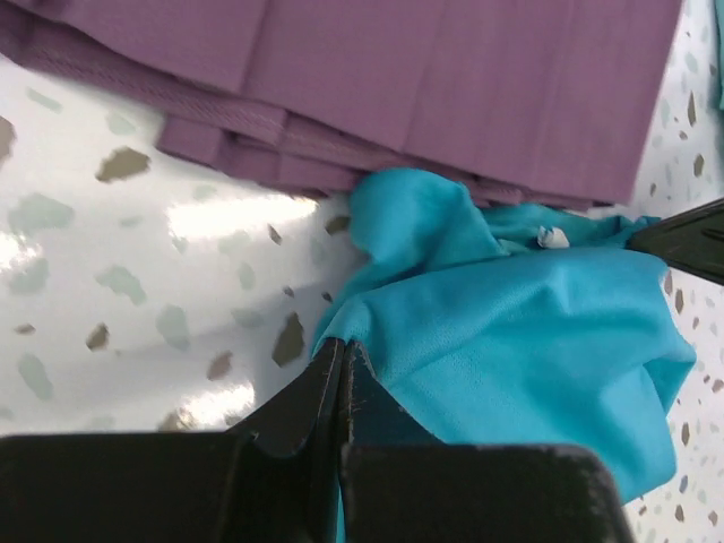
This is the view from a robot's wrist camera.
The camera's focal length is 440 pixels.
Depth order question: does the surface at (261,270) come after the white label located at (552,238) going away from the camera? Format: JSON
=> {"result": false}
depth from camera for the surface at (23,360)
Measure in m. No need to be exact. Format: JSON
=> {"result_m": 0.16}
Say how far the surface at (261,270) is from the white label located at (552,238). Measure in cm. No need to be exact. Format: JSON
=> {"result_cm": 15}
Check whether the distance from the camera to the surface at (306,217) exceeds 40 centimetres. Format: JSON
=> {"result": false}
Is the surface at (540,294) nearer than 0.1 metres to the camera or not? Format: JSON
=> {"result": false}
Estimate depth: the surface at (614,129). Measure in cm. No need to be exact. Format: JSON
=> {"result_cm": 22}
